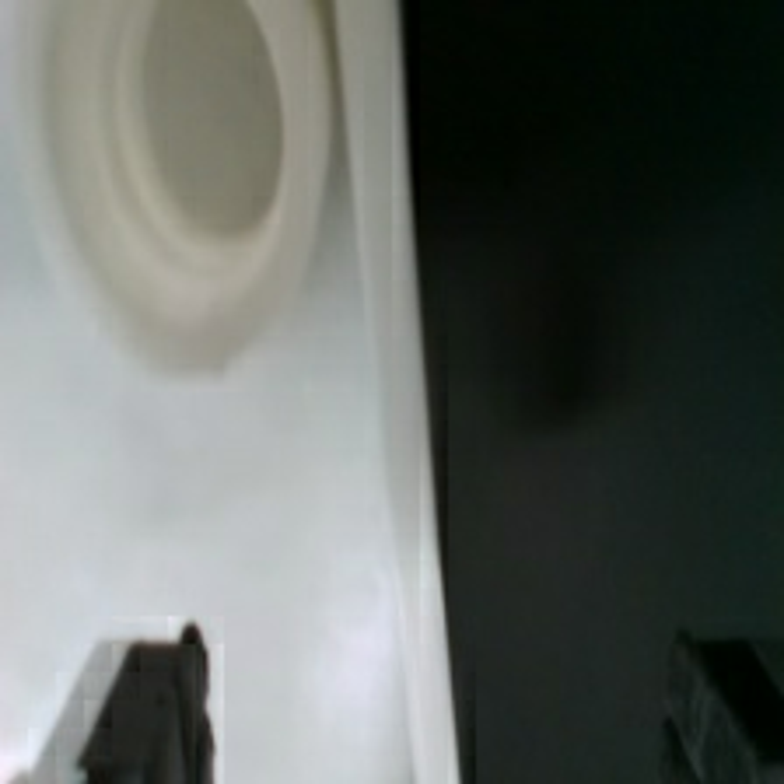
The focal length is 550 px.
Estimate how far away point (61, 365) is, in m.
0.097
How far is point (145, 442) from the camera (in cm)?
10.2
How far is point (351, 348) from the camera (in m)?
0.102
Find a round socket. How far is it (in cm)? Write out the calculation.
Pixel: (194, 159)
Endpoints: (29, 185), (323, 185)
Apparent size = 323 − 29 = 294 px
True size ≈ 4.8 cm
Distance = focal length × true size / apparent size = 550 × 4.8 / 294 = 9.0 cm
